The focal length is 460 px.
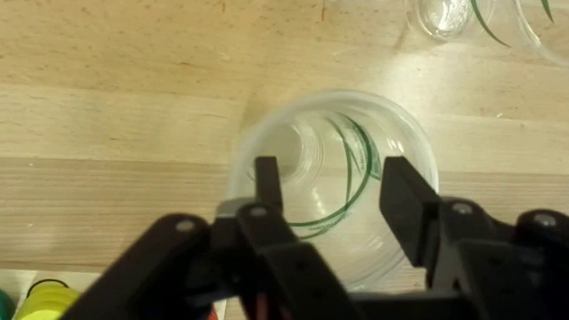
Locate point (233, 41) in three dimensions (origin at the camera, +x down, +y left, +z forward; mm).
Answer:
(-76, 33, 295)

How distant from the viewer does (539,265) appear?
0.111 meters

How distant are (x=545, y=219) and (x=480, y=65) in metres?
0.262

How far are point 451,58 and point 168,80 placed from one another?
0.205 meters

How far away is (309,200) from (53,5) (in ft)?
0.656

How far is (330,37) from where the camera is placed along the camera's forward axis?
31.5cm

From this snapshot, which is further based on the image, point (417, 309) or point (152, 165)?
point (152, 165)

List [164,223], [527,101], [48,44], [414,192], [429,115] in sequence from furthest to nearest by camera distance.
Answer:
[527,101], [429,115], [48,44], [414,192], [164,223]

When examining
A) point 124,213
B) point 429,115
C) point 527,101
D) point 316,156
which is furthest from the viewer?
point 527,101

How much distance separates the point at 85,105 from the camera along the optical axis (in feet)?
0.902

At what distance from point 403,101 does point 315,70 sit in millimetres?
72

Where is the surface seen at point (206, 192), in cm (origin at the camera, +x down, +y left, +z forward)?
(2.2, 5.3, 30.7)

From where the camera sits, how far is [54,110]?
0.270m

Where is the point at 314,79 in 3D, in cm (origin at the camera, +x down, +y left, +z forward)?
(-5.5, -2.0, 31.6)

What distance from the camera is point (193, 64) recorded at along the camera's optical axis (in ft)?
0.952

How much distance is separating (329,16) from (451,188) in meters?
0.165

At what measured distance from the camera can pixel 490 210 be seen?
0.384m

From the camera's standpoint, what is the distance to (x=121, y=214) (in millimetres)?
293

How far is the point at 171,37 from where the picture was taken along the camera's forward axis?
0.284 m

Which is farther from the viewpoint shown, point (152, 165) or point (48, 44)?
point (152, 165)

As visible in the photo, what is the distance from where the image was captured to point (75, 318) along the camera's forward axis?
8.1cm

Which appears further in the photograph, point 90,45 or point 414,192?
point 90,45

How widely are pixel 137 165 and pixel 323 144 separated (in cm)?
12.5
